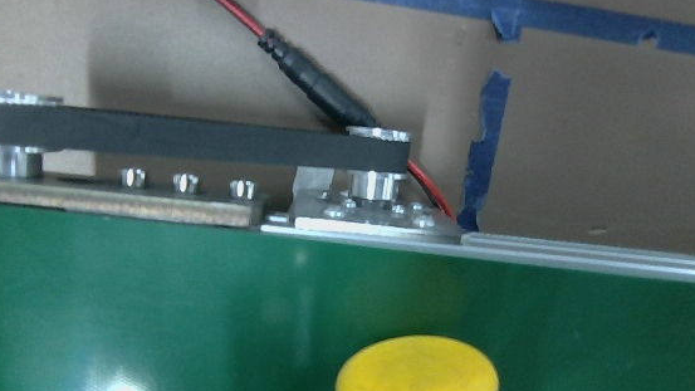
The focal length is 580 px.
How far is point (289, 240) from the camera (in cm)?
14.9
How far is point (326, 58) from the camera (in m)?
0.207
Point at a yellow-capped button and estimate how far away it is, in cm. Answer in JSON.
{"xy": [417, 384], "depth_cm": 13.6}
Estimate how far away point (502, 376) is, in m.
0.161
